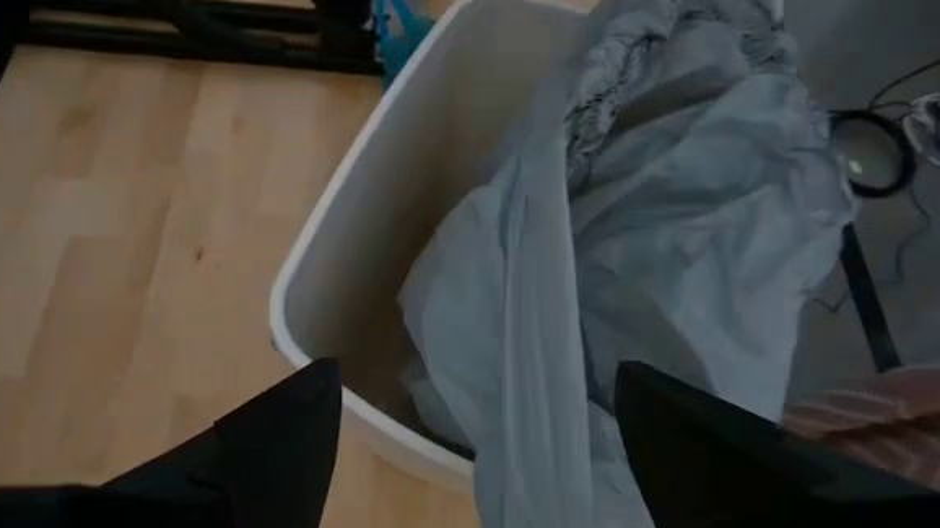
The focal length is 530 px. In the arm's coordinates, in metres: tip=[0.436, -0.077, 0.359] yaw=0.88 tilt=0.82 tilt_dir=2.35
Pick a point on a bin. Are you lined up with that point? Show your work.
Bin: pixel (496, 41)
Spot straight below the gripper: (431, 448)
Offset right in the image ≈ 0.033 m
Offset up in the image ≈ 0.203 m
Image right, in the arm's axes = (cos(yaw), sin(yaw)) = (cos(0.88), sin(0.88)) = (0.637, 0.771)
Image up, in the arm's axes = (-sin(yaw), cos(yaw)) = (-0.771, 0.637)
Move = offset right × image right + offset up × image up = 0.033 × (0.637, 0.771) + 0.203 × (-0.771, 0.637) = (-0.135, 0.155) m
New position = tip + move = (0.436, -0.077) + (-0.135, 0.155) = (0.301, 0.078) m
Distance to move = √((-0.135)² + 0.155²) = 0.206 m
Lined up (within 0.02 m)? 0.206 ≥ 0.02, so no
